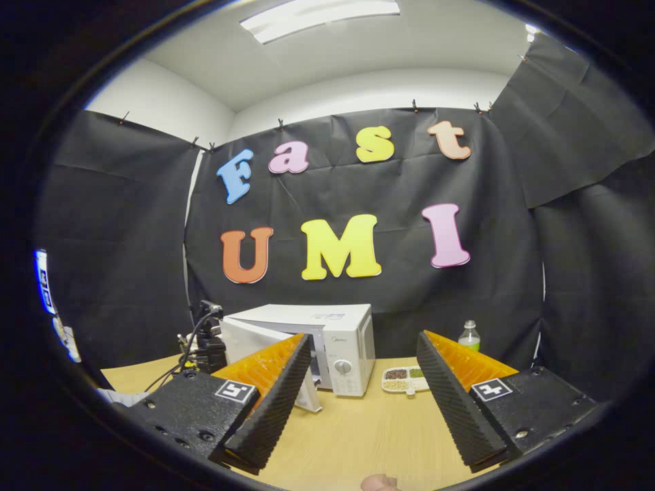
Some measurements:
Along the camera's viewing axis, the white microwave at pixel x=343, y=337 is 18.3 inches out.
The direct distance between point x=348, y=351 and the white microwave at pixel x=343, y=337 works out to 1.7 inches.
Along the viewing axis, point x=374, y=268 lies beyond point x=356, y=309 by 8.4 inches.
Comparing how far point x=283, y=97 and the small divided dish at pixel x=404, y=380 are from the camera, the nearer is the small divided dish at pixel x=404, y=380.
